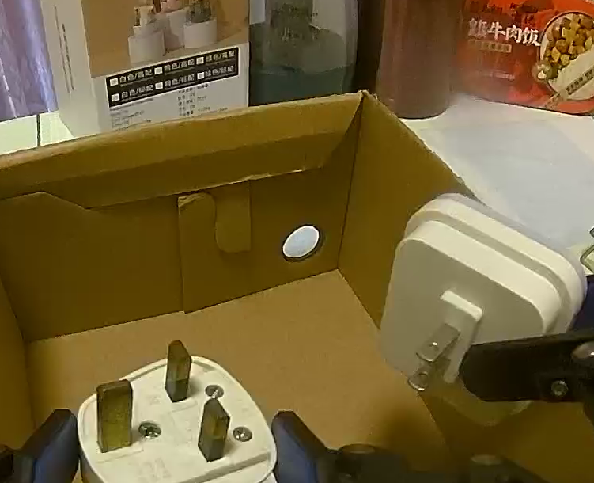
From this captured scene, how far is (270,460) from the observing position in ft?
0.439

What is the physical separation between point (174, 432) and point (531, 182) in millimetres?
446

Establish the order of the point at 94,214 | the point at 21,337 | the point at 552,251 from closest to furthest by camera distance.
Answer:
1. the point at 552,251
2. the point at 94,214
3. the point at 21,337

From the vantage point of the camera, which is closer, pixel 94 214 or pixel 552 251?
pixel 552 251

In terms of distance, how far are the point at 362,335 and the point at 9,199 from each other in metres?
0.215

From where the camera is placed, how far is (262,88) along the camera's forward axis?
0.493 meters

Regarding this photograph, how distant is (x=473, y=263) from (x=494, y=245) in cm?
1.0

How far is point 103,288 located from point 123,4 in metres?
0.197

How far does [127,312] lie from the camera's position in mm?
338

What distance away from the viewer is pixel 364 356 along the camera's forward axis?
34.3 cm

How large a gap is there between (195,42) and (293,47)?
0.088m

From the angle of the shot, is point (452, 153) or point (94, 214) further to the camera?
point (452, 153)

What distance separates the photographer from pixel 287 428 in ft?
0.435

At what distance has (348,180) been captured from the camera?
0.344 metres

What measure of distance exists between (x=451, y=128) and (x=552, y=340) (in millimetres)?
437

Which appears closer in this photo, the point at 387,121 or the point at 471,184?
the point at 387,121

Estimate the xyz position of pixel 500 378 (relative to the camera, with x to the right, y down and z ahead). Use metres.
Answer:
(0.061, 0.039, 0.165)

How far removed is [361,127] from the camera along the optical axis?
1.053 ft

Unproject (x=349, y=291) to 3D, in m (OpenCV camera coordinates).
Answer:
(0.034, 0.032, 0.380)

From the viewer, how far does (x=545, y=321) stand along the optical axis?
160 mm

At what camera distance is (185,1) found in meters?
0.397

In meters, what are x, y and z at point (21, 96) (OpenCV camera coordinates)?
(-0.643, -0.357, 1.278)

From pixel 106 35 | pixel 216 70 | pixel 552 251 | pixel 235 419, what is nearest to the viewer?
pixel 235 419
